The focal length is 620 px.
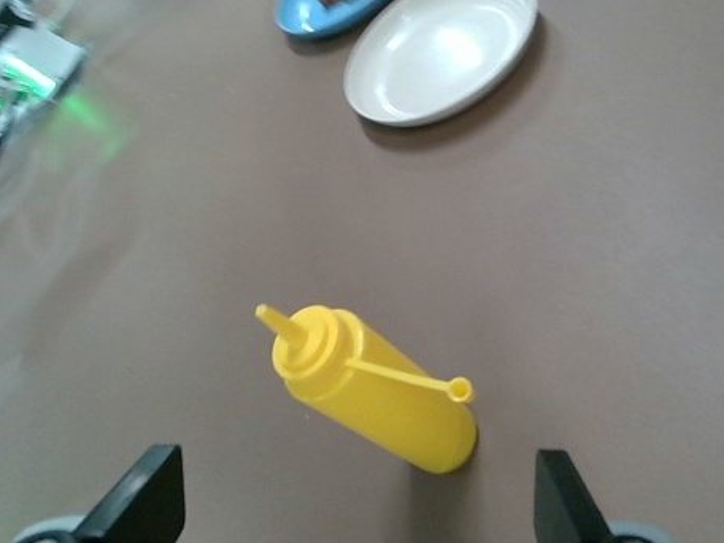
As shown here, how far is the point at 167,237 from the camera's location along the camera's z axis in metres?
0.695

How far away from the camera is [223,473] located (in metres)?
0.481

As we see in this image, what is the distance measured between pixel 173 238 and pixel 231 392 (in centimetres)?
23.7

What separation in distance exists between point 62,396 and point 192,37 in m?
0.576

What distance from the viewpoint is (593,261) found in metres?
0.396

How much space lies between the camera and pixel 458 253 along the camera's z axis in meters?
0.460

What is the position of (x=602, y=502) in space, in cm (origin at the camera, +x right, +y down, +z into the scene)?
(12.9, 12.3, 32.4)

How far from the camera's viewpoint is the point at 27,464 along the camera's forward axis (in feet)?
2.037

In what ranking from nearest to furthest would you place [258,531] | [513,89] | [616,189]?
[616,189], [258,531], [513,89]

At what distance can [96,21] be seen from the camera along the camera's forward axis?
1269 millimetres

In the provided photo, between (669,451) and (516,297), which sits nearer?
(669,451)

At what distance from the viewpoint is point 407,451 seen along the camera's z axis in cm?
34.7

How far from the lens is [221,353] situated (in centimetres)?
55.1

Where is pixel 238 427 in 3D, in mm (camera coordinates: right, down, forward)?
(-95, 122, 495)

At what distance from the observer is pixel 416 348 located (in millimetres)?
439

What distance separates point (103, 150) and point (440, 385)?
80.0 cm

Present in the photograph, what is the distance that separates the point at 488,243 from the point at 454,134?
0.412 ft

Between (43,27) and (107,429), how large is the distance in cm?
88.7

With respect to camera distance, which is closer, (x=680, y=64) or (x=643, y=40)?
(x=680, y=64)

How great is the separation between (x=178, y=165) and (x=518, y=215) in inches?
18.56

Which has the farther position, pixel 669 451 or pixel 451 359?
pixel 451 359

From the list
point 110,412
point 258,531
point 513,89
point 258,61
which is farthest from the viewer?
point 258,61

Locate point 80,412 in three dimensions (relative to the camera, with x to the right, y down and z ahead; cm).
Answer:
(-27.1, 13.5, 61.8)
